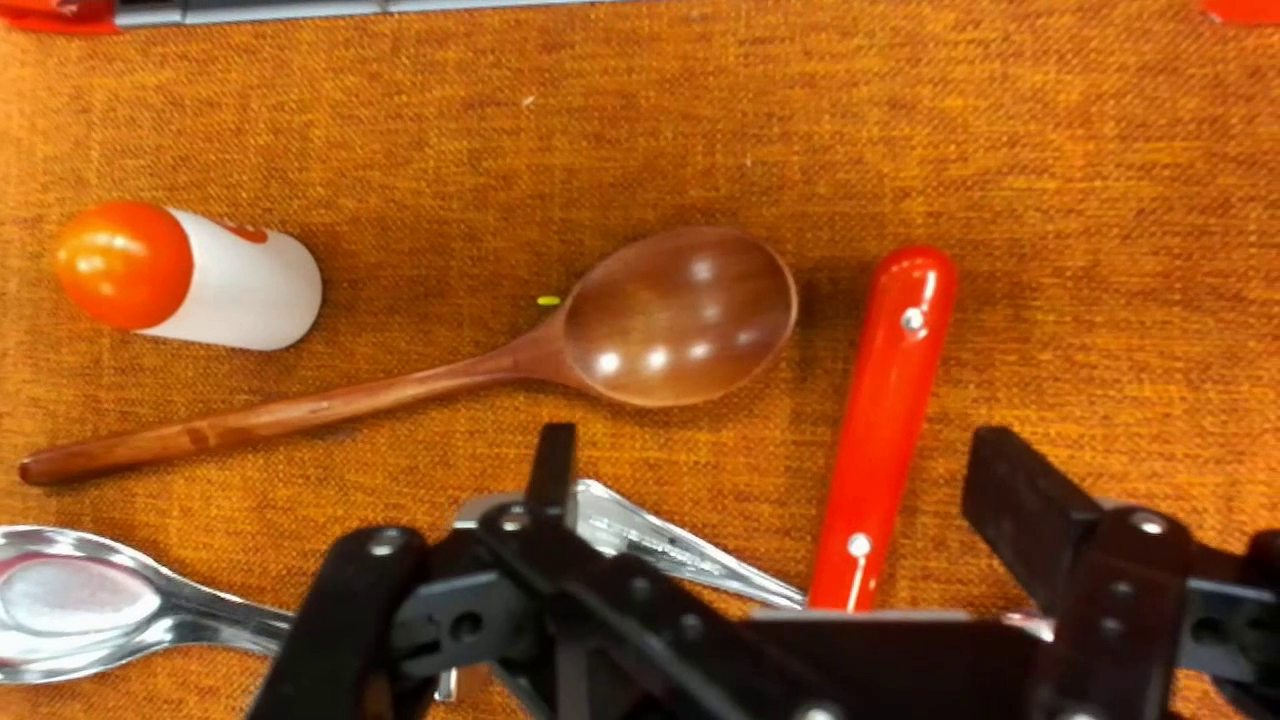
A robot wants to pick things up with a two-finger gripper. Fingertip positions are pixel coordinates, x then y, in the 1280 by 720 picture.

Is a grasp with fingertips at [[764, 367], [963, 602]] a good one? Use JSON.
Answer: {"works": false, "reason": "blocked"}

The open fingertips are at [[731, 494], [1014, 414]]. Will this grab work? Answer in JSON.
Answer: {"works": true}

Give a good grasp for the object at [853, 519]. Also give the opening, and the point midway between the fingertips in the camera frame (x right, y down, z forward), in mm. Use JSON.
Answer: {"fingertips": [[779, 412], [943, 570]], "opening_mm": 50, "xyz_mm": [50, 29, 168]}

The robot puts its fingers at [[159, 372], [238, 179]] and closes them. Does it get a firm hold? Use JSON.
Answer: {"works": true}

